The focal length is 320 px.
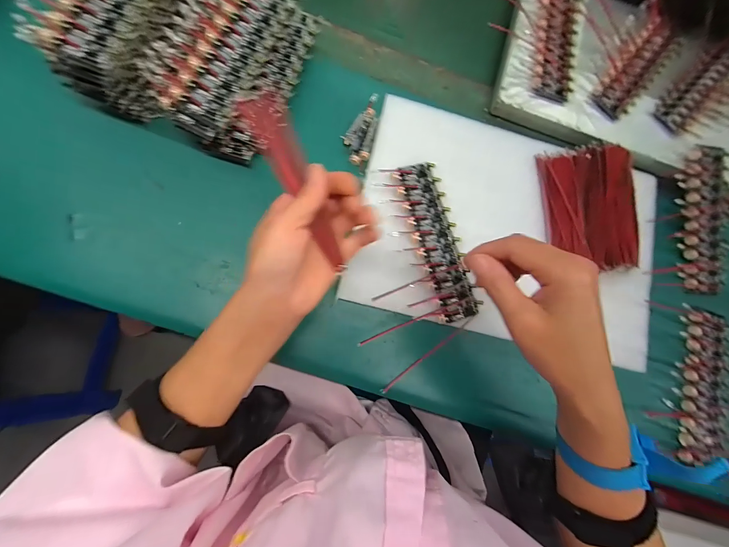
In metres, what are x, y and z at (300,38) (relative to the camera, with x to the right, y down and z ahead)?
(-0.065, -0.237, 0.325)

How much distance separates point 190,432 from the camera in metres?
0.220

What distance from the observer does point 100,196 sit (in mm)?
387

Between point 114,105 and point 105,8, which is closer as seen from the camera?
point 105,8

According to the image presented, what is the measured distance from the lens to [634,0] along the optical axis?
38.4cm

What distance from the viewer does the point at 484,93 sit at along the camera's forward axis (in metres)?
0.371

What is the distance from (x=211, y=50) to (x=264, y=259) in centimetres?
21.1

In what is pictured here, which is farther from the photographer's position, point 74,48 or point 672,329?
point 672,329

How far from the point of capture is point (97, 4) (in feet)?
0.819

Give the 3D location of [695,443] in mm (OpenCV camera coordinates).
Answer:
(328, 169, 319)

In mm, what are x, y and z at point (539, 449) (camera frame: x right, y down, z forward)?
(144, 145, 265)

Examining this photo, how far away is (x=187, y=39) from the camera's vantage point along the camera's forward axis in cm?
27.1

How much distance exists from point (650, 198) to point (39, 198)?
66.7 cm

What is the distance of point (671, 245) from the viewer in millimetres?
340

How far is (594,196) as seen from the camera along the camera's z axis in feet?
1.081

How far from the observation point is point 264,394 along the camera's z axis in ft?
0.868

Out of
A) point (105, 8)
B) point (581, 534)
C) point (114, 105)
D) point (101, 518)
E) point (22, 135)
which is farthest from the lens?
point (22, 135)

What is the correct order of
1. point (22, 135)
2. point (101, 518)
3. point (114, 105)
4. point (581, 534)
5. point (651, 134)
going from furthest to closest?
point (651, 134) > point (22, 135) > point (114, 105) > point (581, 534) > point (101, 518)

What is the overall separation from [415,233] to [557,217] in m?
0.155

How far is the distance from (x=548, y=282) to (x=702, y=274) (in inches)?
12.92

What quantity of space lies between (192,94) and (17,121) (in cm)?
21.5

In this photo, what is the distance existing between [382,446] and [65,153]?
44.8 centimetres

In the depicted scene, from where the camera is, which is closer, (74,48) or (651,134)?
(74,48)
